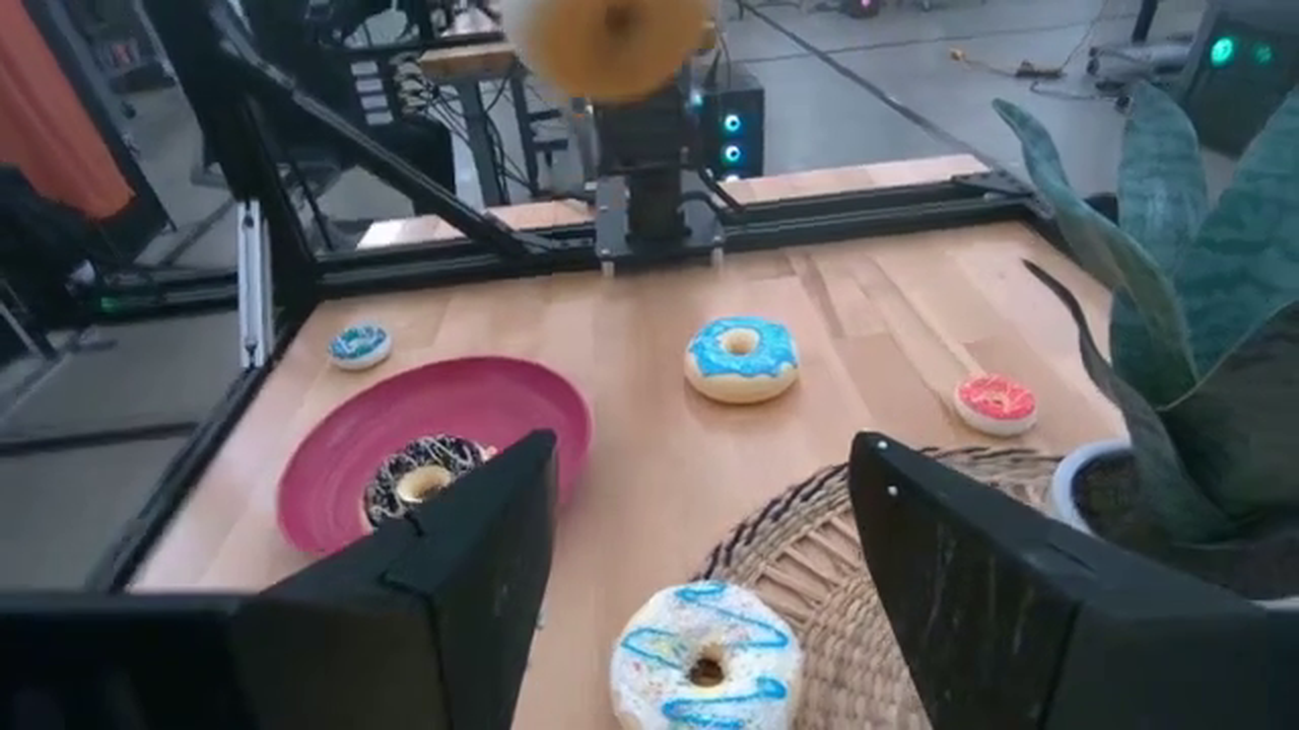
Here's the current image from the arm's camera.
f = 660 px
Please work out how wide the light-blue iced donut at (741, 359) is. In centimetres, please. Answer in JSON. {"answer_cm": 8.2}
Which would the camera see as farther away: the cream-white donut at (699, 649) or the light-blue iced donut at (741, 359)? Answer in JSON. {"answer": "light-blue iced donut"}
I want to know how far the cream-white donut at (699, 649) is from the light-blue iced donut at (741, 359). In centimetres, please. Answer in JSON. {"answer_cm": 22.5}
